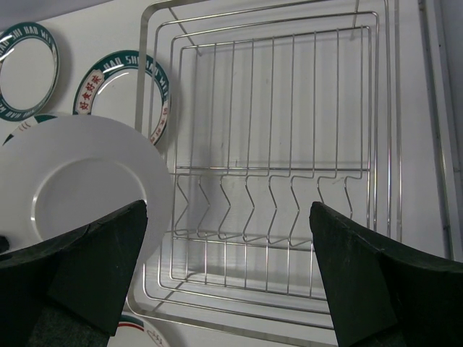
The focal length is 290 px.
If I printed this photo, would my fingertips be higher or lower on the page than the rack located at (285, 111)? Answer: Lower
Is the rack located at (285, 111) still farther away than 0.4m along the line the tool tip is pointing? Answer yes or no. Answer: No
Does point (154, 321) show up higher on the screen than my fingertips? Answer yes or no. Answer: No
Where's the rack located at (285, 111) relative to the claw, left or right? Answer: Right
